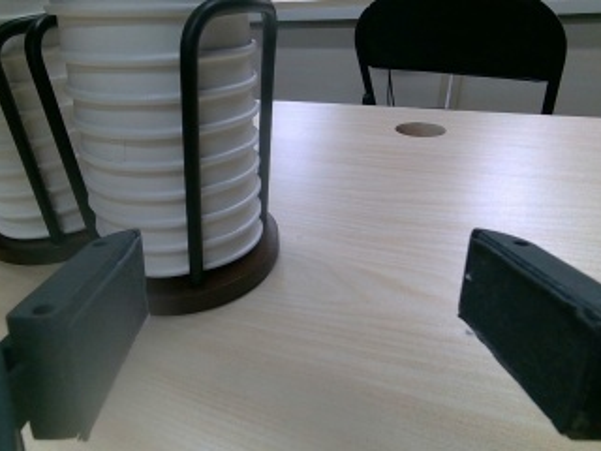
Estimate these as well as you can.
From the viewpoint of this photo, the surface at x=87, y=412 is 6.9 cm away.
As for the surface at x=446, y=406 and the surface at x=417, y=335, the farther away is the surface at x=417, y=335.
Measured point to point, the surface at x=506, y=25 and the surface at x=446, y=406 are 85.7 cm apart.
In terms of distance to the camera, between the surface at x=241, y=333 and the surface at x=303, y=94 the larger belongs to the surface at x=303, y=94.
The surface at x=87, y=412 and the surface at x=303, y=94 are 165.7 cm apart.
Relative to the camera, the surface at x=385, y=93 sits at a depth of 151.6 cm.
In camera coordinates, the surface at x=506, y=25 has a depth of 80.2 cm.
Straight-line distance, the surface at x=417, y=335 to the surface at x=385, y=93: 146.0 cm.
